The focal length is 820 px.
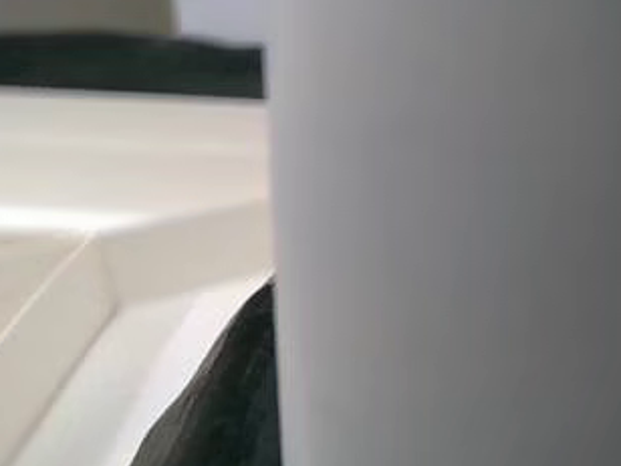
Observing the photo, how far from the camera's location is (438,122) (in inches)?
2.10

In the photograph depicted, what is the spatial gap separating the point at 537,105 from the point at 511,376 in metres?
0.02

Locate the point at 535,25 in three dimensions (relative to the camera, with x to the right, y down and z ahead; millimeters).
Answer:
(14, -13, 49)

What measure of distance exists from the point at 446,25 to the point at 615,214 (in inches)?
0.65

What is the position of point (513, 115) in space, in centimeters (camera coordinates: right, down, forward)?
(1.3, -0.8, 5.1)

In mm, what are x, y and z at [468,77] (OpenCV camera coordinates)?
(10, -10, 51)

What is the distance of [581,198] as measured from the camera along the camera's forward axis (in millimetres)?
51

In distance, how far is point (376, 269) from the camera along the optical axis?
0.198 ft

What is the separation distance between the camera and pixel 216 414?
71mm

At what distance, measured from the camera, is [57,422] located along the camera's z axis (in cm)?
25.6

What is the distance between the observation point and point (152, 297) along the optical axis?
306 mm

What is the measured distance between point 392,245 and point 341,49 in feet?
0.05

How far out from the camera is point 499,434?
0.197 feet

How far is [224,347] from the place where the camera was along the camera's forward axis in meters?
0.08

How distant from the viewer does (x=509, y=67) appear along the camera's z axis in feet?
0.16
